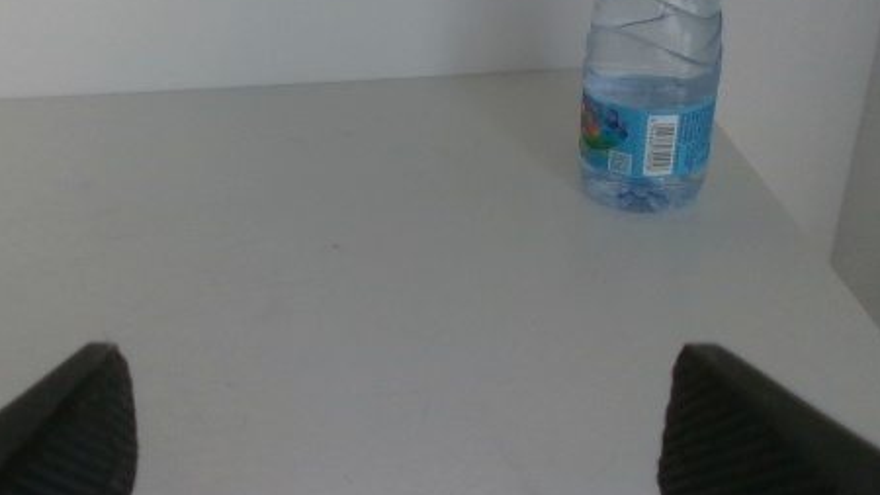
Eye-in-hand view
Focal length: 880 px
Prompt: Side of the bottle with respect to the end effector: left or right?
Response: right

Prompt: What distance along the pointing axis separates the jaws from the bottle (cm)? Number only.
Response: 31.5

